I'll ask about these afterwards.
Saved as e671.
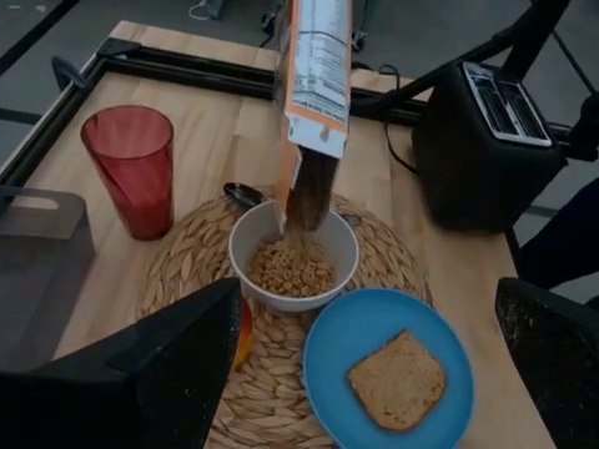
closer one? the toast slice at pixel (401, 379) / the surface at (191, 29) The toast slice at pixel (401, 379).
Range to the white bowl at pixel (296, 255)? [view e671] Roughly 0.491m.
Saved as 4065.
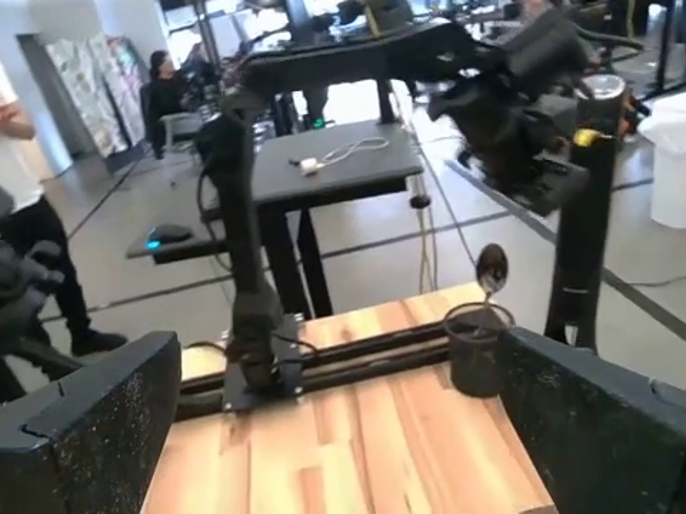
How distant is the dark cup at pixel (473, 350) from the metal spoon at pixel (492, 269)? Roughly 0.113m.
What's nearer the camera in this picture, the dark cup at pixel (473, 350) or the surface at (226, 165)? The surface at (226, 165).
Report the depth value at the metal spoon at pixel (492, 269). Roughly 0.645m.
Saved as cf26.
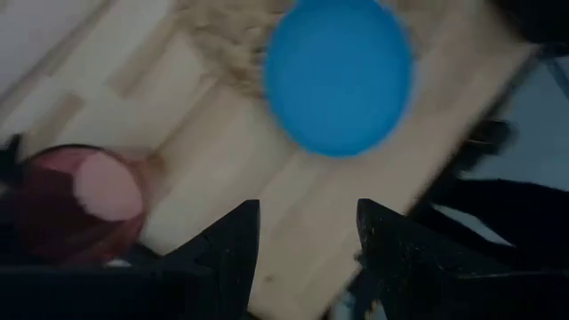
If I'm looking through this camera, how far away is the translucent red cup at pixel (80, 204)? Roughly 0.340m.
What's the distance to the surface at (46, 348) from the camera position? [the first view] Roughly 0.432m.
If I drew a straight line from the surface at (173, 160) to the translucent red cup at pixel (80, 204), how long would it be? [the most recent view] Roughly 0.118m.
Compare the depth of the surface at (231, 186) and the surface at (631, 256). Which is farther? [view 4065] The surface at (631, 256).
